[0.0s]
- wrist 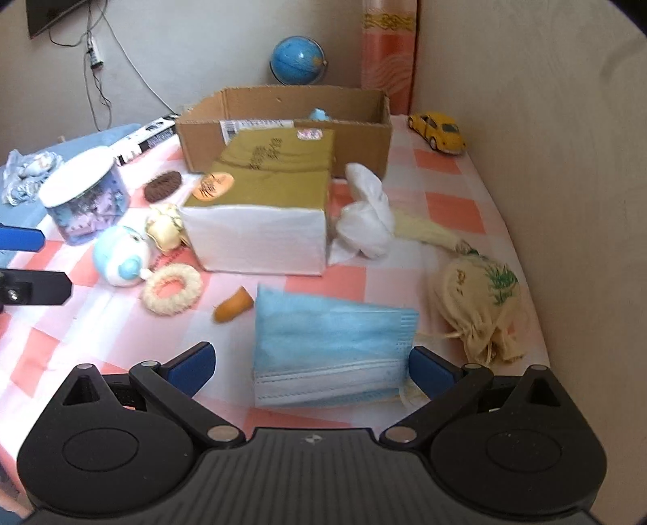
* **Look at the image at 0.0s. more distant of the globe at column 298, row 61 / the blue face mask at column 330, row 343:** the globe
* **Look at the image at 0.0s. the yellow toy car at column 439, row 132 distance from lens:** 344 mm
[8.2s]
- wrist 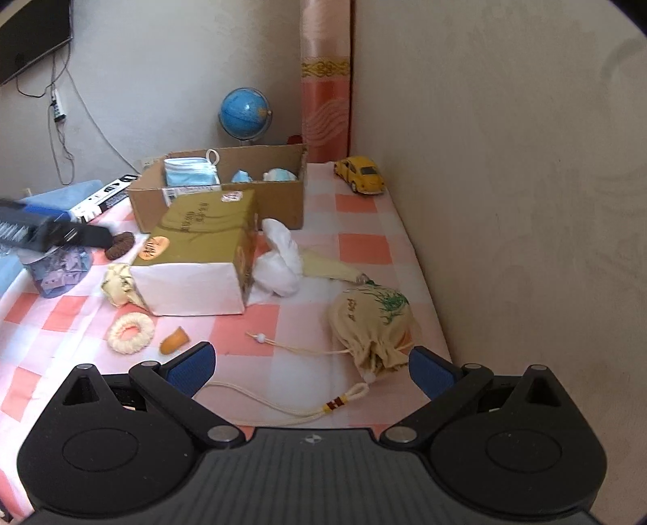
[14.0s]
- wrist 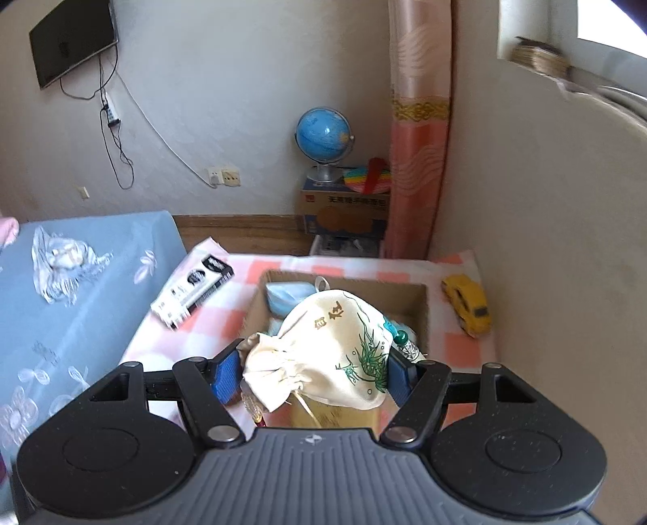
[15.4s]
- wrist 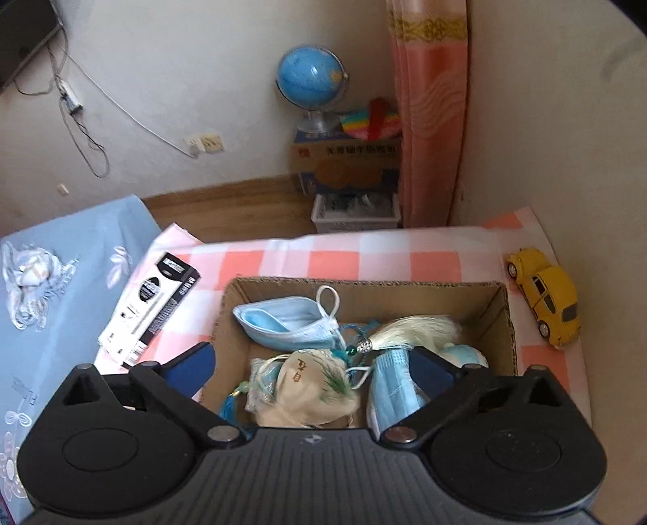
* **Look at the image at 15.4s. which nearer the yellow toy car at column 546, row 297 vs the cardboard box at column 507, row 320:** the cardboard box
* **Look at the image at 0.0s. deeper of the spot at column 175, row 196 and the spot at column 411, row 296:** the spot at column 175, row 196
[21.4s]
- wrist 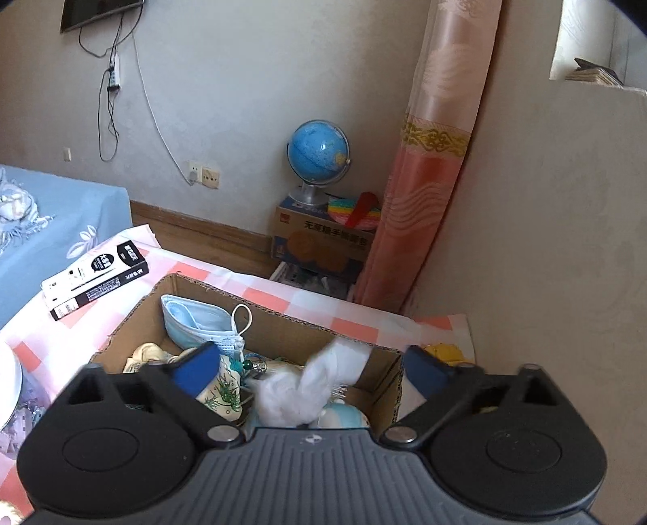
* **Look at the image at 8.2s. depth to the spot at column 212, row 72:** 1035 mm
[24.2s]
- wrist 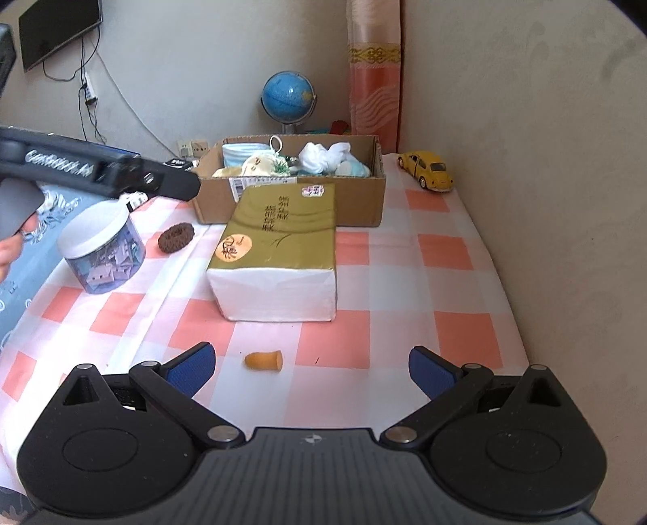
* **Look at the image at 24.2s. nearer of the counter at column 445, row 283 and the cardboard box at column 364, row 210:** the counter
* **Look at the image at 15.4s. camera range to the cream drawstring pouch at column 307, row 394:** 207 mm
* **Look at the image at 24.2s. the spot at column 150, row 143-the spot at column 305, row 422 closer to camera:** the spot at column 305, row 422
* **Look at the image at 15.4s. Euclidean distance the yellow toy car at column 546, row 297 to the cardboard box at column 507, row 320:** 86 mm
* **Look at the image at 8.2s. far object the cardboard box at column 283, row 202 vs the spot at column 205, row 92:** the spot at column 205, row 92
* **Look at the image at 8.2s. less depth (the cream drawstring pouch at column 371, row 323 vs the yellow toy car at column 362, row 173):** the cream drawstring pouch
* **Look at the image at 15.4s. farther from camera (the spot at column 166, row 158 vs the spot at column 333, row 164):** the spot at column 166, row 158
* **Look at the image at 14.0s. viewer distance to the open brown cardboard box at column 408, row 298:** 408 mm
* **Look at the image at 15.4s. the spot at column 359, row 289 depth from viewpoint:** 234 mm
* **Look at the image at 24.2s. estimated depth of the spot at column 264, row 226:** 242 mm
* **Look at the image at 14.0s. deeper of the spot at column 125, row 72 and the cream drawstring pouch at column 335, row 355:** the spot at column 125, row 72
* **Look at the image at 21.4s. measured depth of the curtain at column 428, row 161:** 598 mm
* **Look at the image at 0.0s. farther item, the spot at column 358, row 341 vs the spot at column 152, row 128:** the spot at column 152, row 128
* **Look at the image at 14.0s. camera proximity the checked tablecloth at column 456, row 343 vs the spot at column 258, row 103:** the checked tablecloth at column 456, row 343
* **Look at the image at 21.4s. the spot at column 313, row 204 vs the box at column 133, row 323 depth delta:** 789 mm
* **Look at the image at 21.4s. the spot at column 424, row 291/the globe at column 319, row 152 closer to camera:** the spot at column 424, row 291
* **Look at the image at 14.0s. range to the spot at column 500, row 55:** 318 mm
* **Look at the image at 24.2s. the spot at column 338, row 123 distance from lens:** 1185 mm
